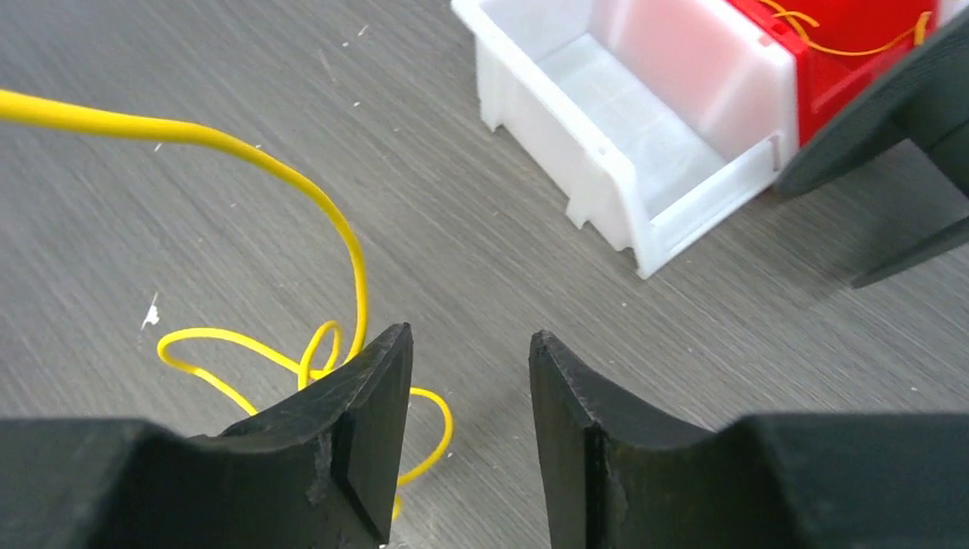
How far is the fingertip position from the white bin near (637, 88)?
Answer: 0.270 meters
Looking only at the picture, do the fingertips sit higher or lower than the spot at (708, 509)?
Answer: higher
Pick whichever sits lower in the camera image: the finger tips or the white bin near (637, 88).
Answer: the finger tips
